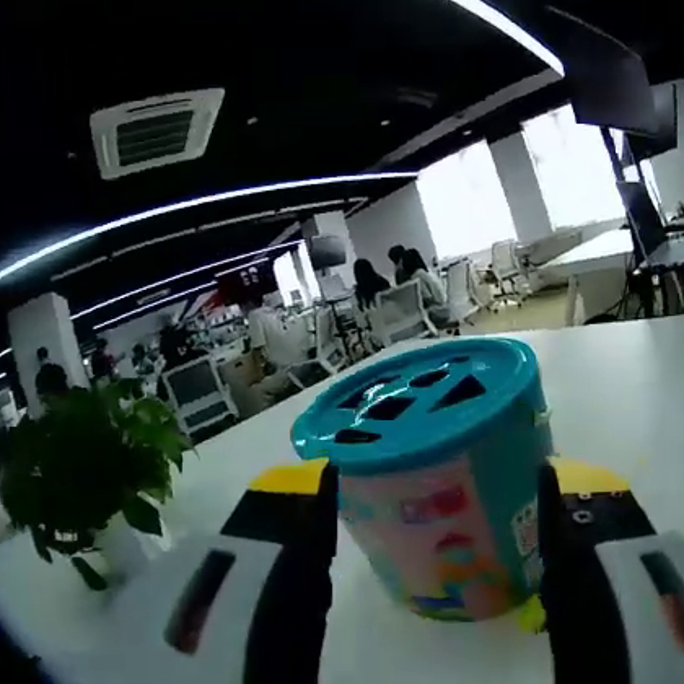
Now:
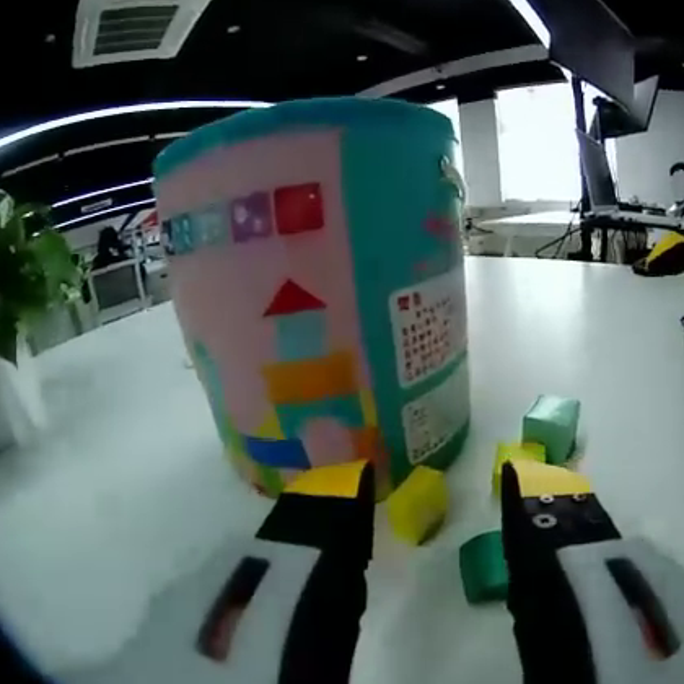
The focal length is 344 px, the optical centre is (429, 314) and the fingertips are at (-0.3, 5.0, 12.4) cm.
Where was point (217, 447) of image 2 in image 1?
[370, 581]
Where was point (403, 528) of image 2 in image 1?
[527, 627]
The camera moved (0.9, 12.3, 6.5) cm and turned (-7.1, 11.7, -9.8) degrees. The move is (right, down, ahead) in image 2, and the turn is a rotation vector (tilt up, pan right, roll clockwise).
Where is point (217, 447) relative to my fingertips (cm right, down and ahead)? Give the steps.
In image 1: (370, 581)
Lens distortion: too large to triangulate
Depth ≈ 21.5 cm
Right of the camera ≈ -16.5 cm
Down from the camera ≈ 10.3 cm
From the fingertips = (right, down, depth) − fingertips = (-16.5, 10.3, 21.5) − (-0.3, 5.0, 12.4) = (-16.2, 5.3, 9.1) cm
Is that point where the fingertips would close? no
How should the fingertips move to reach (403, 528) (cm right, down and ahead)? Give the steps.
In image 1: (527, 627)
Lens distortion: too large to triangulate
Depth ≈ 14.1 cm
Right of the camera ≈ -1.3 cm
Down from the camera ≈ 10.2 cm
From the fingertips = (right, down, depth) − fingertips = (-1.3, 10.2, 14.1) − (-0.3, 5.0, 12.4) = (-1.0, 5.2, 1.7) cm
Is that point where the fingertips would close? no
